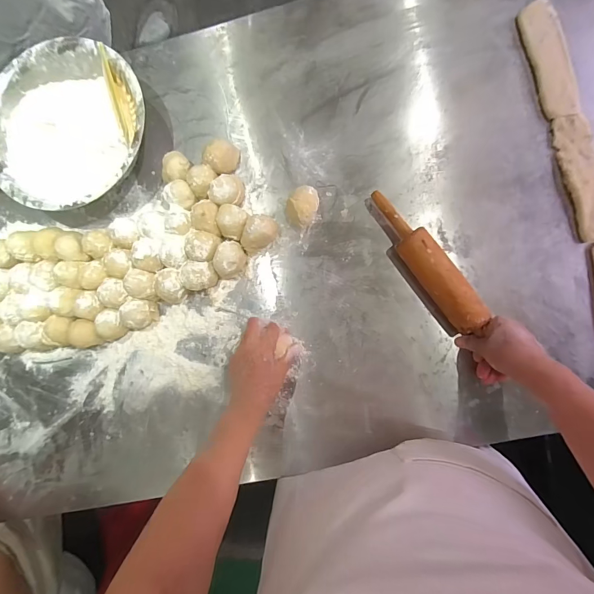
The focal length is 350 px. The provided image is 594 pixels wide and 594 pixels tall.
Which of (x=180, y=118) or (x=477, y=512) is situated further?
(x=180, y=118)

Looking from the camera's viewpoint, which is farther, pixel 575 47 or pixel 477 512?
pixel 575 47

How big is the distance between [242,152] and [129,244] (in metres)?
0.250

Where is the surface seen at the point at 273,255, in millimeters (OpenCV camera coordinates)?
(-40, -71, 587)

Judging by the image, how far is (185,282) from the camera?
1.819 ft

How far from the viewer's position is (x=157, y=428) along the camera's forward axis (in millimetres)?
591

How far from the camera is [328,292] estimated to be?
57.4 cm

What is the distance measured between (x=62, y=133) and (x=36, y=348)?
37.6cm

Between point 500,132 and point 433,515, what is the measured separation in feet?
1.840

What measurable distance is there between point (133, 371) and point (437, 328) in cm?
51.9

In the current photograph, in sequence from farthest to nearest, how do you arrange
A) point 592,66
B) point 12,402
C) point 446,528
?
point 12,402 → point 592,66 → point 446,528

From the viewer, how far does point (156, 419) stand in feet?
1.947

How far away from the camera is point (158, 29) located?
60.05 inches

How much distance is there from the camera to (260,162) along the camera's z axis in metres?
0.602

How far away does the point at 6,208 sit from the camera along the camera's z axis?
65.8 centimetres

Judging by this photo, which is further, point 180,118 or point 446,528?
point 180,118

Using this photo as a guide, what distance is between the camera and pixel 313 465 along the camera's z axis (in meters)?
0.554

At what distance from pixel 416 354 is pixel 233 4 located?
175.6 centimetres

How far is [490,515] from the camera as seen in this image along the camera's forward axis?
30.7cm

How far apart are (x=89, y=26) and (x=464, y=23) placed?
3.509 feet

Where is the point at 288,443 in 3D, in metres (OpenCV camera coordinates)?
(-0.013, 0.238, 0.560)

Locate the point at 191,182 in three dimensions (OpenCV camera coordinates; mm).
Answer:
(-173, -188, 565)

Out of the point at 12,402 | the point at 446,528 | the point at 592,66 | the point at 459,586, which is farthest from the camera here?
the point at 12,402
